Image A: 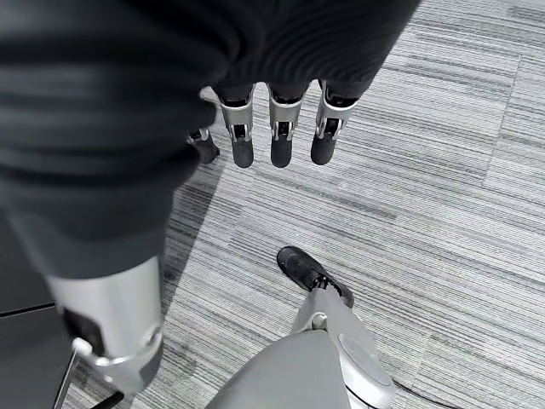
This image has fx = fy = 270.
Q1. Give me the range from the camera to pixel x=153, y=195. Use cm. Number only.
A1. 6.2

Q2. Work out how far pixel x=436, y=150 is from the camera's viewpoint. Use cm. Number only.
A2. 56.0

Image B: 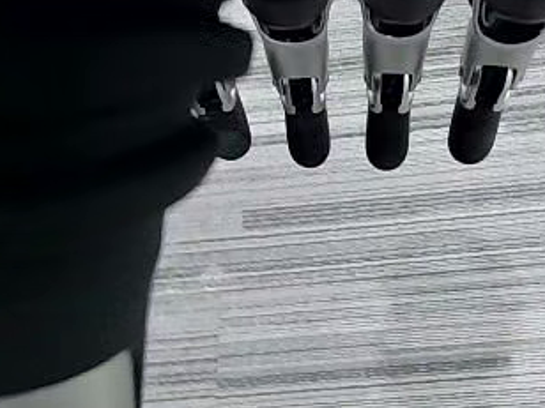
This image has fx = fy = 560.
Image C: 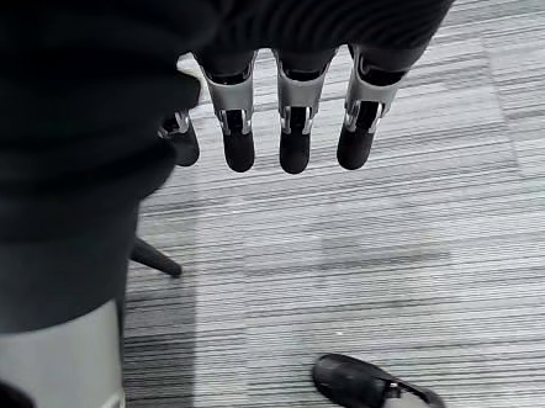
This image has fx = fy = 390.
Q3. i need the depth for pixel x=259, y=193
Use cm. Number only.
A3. 68.8

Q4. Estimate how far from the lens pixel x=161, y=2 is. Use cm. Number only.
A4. 5.8

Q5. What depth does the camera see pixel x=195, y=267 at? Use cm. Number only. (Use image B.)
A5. 68.2

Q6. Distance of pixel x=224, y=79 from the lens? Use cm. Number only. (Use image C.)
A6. 14.0

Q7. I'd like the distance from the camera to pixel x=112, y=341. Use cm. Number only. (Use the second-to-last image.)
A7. 7.1

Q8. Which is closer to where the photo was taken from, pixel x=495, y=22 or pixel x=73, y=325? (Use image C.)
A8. pixel x=73, y=325

